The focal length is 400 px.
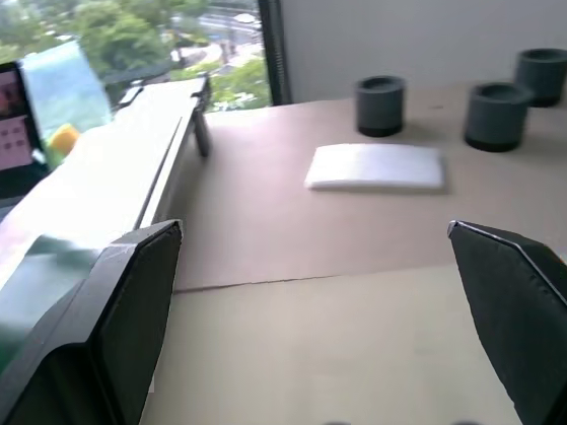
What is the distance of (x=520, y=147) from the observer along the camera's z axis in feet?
1.314

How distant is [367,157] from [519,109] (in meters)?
0.148

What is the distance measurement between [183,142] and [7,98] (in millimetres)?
333

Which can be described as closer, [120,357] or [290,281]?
[120,357]

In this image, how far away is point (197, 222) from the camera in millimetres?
374

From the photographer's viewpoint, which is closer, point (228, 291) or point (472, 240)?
point (472, 240)

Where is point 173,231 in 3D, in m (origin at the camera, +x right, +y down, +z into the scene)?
(-0.028, 0.005, 0.100)

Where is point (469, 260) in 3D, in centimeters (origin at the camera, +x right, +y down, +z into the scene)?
(4.5, 1.2, 9.7)

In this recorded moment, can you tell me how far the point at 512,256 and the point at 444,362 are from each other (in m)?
0.169

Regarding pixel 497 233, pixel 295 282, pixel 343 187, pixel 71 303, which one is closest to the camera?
pixel 71 303

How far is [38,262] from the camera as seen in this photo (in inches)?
10.29

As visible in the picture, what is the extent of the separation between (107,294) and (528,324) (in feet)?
0.246

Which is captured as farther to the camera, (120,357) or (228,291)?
(228,291)

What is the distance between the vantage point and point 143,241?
0.263ft

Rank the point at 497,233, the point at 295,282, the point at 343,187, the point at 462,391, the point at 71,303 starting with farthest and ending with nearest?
the point at 343,187, the point at 295,282, the point at 462,391, the point at 497,233, the point at 71,303

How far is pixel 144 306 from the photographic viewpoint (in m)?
0.076

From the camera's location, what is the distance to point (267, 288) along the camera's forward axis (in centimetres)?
29.4

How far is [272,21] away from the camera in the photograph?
665 mm

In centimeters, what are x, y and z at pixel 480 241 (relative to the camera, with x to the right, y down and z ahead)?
(4.5, 0.7, 9.1)

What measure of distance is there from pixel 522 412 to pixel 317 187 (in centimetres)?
32.6

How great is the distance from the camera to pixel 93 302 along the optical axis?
65mm

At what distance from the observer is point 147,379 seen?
7.6cm

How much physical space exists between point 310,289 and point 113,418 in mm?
227
